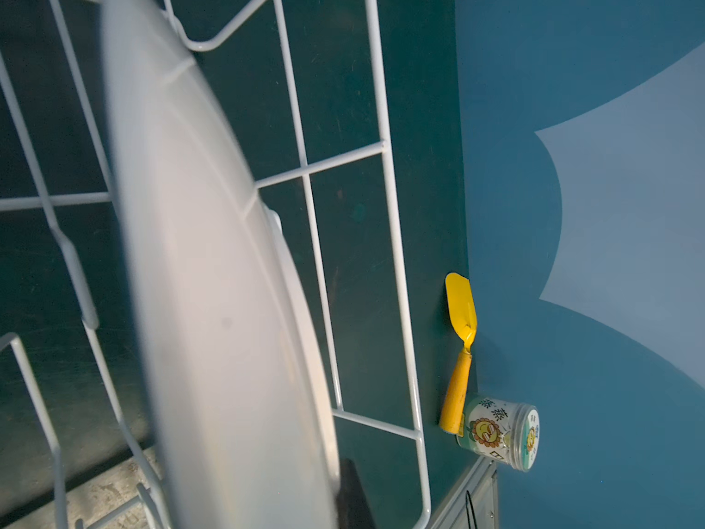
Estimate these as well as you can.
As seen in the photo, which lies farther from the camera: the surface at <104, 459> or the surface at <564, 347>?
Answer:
The surface at <564, 347>.
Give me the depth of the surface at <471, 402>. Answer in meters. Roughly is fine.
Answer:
0.47 m.
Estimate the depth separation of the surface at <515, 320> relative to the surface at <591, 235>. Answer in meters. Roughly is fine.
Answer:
0.07 m.
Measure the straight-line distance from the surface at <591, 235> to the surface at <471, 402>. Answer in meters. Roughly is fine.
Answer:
0.26 m.
